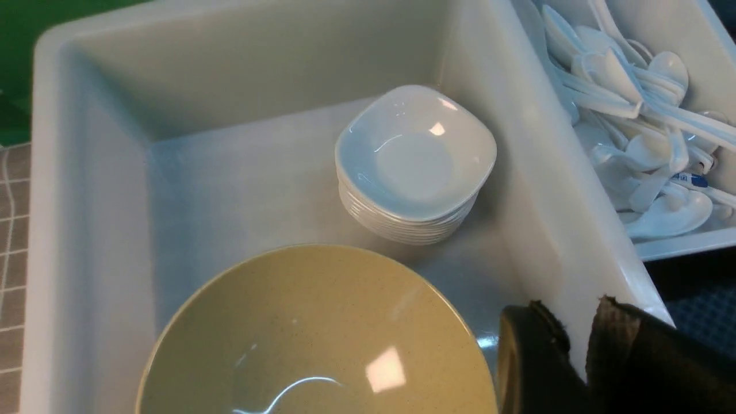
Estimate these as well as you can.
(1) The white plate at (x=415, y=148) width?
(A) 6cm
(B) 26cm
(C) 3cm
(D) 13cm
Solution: (D) 13cm
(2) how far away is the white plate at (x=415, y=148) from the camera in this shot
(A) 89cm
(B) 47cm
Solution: (B) 47cm
